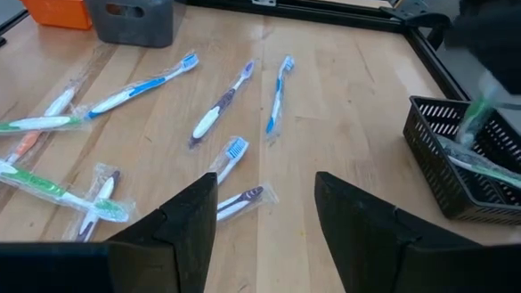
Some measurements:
**Question:** If this photo were flipped horizontally, which side would the dark basket at pixel column 480, row 191 be on, left or right?
**Answer:** left

**Question:** Does dragging the dark basket at pixel column 480, row 191 leftward take it away from the middle of the image?
**Answer:** no

